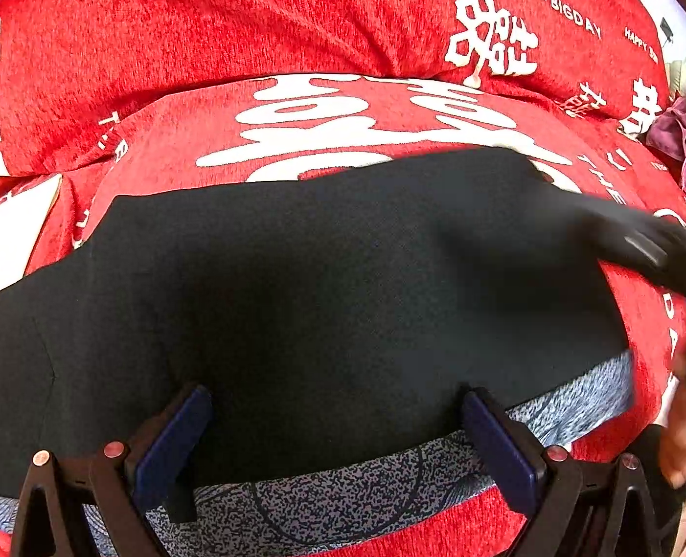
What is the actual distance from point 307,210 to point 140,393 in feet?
0.391

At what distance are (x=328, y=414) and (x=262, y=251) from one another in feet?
0.255

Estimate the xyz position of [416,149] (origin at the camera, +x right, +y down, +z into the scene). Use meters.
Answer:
(0.062, -0.109, 0.233)

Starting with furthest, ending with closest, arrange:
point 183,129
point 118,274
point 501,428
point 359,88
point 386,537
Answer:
1. point 359,88
2. point 183,129
3. point 118,274
4. point 386,537
5. point 501,428

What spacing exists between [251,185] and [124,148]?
0.297 meters

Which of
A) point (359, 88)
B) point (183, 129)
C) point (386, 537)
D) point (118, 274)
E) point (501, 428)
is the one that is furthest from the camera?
point (359, 88)

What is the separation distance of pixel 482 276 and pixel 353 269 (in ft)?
0.213

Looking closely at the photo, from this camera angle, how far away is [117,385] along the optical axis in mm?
106

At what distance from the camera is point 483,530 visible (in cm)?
10.8

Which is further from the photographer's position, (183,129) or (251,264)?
(183,129)

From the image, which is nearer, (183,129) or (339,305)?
(339,305)

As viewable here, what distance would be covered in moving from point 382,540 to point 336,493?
0.052 meters

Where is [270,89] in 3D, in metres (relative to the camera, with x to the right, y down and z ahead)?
(-0.085, -0.231, 0.307)

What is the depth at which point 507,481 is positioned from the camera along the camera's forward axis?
6.4 cm

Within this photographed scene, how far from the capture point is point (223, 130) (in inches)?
10.03

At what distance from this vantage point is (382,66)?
13.45 inches

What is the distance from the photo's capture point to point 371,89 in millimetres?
325

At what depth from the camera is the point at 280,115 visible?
0.270 metres

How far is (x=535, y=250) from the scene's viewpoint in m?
0.151

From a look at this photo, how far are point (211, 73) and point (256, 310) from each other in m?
0.322

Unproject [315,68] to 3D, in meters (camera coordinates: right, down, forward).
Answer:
(-0.032, -0.271, 0.318)

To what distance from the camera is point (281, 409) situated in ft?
0.347

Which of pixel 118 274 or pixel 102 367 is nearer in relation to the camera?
pixel 102 367
